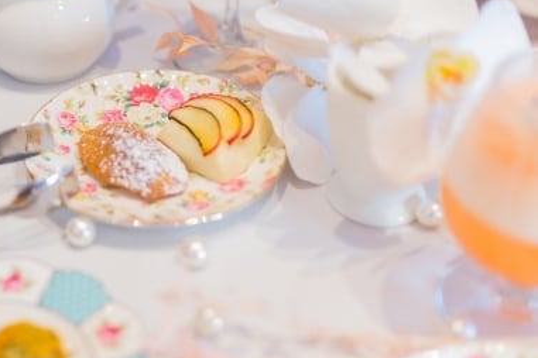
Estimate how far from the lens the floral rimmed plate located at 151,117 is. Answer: 32.8 inches
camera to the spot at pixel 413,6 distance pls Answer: 29.5 inches
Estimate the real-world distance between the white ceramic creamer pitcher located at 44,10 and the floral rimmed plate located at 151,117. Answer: 3.8 inches
